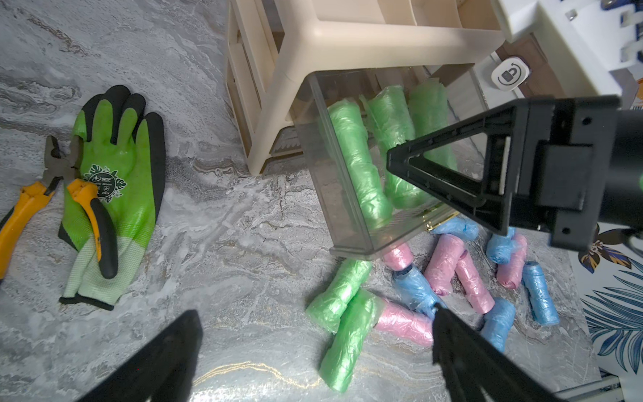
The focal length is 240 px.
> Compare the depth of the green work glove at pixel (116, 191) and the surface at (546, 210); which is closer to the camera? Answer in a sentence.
Between the green work glove at pixel (116, 191) and the surface at (546, 210), the lens is nearest to the surface at (546, 210).
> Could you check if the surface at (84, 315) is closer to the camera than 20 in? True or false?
True
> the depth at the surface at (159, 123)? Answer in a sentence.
The depth of the surface at (159, 123) is 310 mm.
